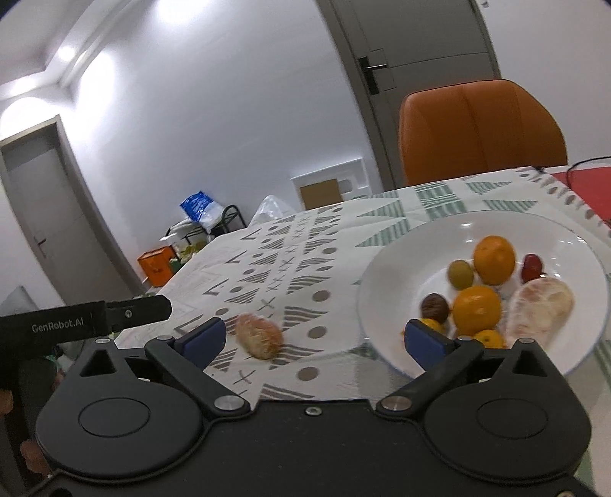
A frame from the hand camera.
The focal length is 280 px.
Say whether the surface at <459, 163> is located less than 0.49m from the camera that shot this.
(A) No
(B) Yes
(A) No
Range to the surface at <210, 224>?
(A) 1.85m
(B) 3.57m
(A) 1.85m
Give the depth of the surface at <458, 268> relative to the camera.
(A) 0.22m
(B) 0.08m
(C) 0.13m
(A) 0.22m
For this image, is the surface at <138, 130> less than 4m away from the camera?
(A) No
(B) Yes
(B) Yes
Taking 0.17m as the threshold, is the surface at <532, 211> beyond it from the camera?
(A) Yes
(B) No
(A) Yes
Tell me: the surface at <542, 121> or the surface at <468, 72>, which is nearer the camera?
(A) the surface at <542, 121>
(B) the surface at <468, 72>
(A) the surface at <542, 121>
